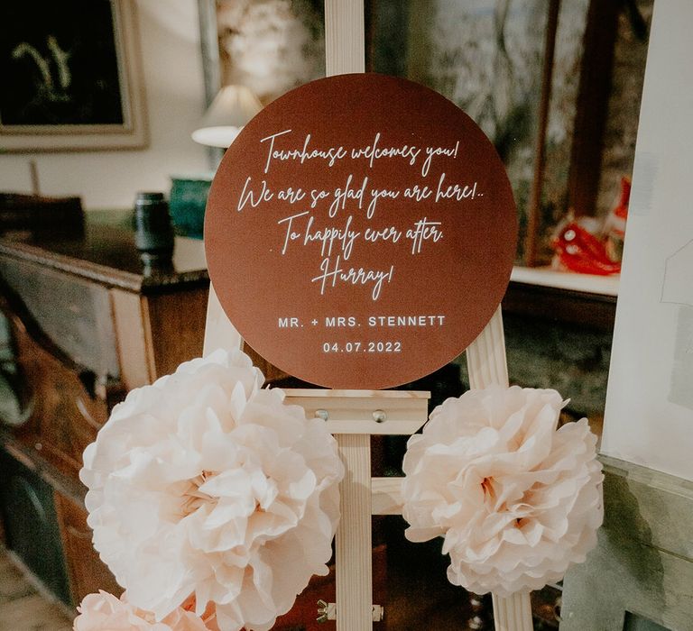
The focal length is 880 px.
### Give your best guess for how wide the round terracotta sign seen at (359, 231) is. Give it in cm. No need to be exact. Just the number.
40

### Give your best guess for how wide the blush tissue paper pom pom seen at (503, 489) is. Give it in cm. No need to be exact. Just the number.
25

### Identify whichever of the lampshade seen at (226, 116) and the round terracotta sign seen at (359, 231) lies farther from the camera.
lampshade

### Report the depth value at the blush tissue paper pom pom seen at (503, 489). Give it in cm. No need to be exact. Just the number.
106

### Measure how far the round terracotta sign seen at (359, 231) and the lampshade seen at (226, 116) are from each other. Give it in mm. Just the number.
1489

